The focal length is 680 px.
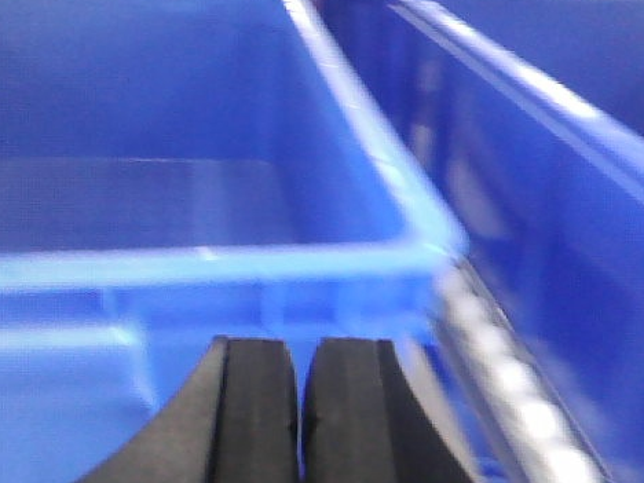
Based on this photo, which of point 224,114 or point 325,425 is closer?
point 325,425

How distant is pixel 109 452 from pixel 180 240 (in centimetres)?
28.4

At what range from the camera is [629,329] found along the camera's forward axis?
13.45 inches

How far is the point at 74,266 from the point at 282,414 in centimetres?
13.4

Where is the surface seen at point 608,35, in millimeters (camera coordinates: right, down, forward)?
(277, -200, 680)

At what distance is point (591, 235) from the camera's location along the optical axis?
0.365 meters

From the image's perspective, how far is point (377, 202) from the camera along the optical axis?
0.991 feet

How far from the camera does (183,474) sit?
0.079 meters

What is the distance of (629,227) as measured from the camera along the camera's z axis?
1.085 ft

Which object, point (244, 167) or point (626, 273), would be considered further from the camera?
point (244, 167)

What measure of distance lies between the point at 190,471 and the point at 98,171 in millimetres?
559

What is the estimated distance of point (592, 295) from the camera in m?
0.371

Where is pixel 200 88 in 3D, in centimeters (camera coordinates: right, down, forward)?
(-10.9, -13.7, 60.1)

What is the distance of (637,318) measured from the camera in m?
0.334

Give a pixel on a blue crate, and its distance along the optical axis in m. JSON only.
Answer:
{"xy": [128, 335], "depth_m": 0.223}

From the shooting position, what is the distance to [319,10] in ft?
2.416

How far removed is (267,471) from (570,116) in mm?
334

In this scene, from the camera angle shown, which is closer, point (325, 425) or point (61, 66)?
point (325, 425)
